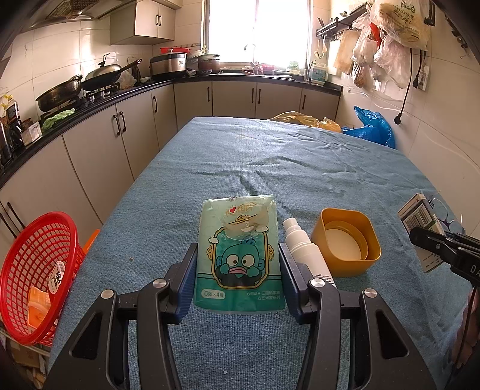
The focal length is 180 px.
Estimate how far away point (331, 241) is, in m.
0.164
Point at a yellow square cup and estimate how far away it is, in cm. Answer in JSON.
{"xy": [345, 240], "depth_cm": 16.6}
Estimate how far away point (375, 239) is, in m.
0.142
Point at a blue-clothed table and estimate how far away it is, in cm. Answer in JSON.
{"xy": [270, 168], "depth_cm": 27.7}
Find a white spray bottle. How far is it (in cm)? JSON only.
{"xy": [306, 255], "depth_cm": 13.5}
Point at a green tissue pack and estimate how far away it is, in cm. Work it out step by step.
Pixel: (238, 255)
Edges: (197, 258), (277, 252)
Size in the image = √((277 - 197)² + (258 - 252)²) = 80 px
True size ≈ 4.6 cm
Distance from the camera = focal length · true size / size in the image = 180 · 4.6 / 80 = 10.3 cm
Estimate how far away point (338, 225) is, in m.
0.175
